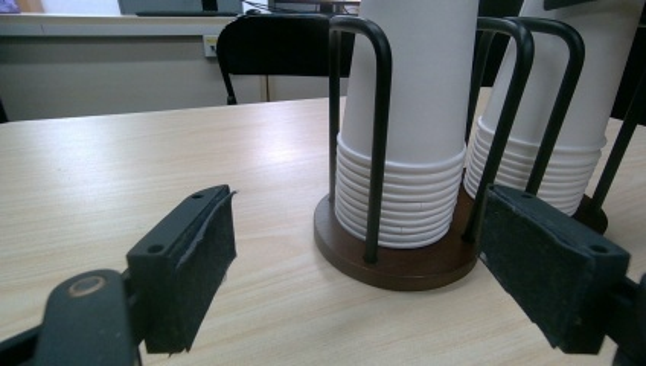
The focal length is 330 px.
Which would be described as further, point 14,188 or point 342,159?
point 14,188

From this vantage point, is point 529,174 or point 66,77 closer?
point 529,174

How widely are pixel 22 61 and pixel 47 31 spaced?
152 mm

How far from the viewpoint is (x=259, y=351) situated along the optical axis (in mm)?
147

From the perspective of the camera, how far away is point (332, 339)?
0.503 ft

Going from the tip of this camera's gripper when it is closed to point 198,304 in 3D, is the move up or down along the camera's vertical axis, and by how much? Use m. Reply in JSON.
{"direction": "down", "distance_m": 0.020}

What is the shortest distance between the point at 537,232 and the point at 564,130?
0.510ft

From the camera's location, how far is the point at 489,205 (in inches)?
3.59

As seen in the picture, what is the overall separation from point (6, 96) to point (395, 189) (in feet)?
5.38

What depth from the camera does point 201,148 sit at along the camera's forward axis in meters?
0.35

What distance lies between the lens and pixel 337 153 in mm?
198

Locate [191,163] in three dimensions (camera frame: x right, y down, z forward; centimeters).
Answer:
(-12.6, -1.9, 31.5)

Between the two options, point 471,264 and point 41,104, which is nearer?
point 471,264

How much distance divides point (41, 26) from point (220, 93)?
2.100ft

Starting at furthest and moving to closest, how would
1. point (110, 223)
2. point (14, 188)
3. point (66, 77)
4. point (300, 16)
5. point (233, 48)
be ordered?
point (66, 77), point (233, 48), point (300, 16), point (14, 188), point (110, 223)

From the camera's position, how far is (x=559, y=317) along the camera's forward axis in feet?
0.22

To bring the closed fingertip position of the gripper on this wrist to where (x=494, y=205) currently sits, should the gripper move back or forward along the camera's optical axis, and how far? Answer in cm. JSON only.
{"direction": "back", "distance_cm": 2.5}

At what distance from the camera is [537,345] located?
150 millimetres

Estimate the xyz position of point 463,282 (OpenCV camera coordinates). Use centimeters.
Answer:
(7.9, 5.6, 18.5)

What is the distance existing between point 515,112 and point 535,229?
4.17 inches

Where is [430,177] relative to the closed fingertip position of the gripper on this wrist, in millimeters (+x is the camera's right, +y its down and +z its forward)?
(46, -10, 57)

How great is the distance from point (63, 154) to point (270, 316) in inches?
11.88

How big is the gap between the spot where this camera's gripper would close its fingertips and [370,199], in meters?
0.05

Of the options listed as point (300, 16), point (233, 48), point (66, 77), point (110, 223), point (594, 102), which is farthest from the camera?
point (66, 77)

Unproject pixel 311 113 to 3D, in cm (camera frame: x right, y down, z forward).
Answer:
(-1.7, -9.9, 47.1)

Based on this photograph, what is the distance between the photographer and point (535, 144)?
0.20 metres

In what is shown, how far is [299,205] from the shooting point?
0.26 meters
